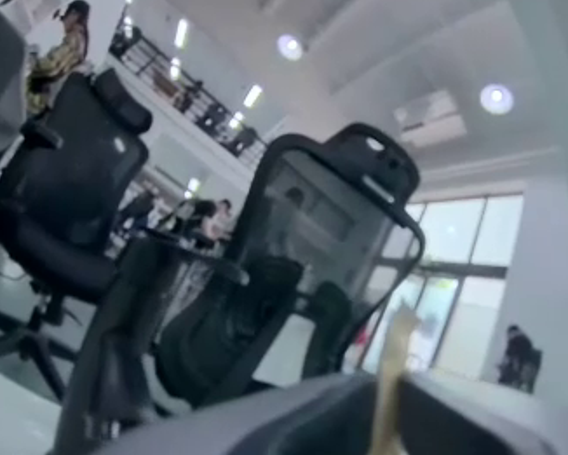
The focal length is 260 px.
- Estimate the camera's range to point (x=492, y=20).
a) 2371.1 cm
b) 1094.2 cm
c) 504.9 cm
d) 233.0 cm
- d
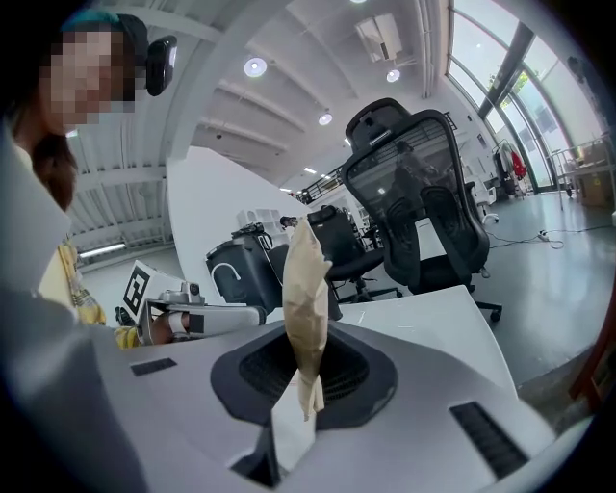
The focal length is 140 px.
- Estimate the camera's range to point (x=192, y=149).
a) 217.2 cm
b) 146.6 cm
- a
